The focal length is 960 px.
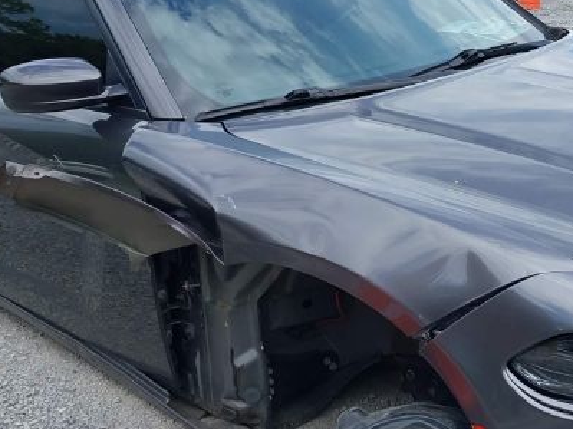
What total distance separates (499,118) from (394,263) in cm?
68

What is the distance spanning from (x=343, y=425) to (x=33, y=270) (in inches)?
56.0

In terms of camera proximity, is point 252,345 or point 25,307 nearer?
point 252,345

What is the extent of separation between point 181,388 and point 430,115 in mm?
1094

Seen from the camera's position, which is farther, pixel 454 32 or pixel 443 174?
pixel 454 32

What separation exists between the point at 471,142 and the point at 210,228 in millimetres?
677

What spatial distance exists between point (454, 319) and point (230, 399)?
991mm

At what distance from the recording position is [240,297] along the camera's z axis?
253 centimetres

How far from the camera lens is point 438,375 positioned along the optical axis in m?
1.99

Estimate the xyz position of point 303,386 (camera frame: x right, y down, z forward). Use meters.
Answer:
(0.05, 0.49, 2.72)

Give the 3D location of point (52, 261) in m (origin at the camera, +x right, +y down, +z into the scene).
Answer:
(-0.74, 0.15, 3.17)

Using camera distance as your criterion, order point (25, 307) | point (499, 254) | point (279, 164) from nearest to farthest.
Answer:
point (499, 254)
point (279, 164)
point (25, 307)

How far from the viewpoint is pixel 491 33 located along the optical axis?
3.31 m

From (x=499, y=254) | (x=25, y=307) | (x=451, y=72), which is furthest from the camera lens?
(x=25, y=307)

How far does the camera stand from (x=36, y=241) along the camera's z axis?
3210mm

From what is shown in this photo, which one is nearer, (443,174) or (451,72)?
(443,174)

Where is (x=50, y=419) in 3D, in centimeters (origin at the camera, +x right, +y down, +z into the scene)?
(-76, 67, 323)

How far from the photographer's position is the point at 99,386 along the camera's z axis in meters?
3.42

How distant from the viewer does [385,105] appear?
265cm

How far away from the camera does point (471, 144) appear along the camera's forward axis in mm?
2341

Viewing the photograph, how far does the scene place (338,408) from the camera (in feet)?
9.75

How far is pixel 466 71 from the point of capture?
9.75 feet

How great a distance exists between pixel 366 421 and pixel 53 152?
4.29 feet
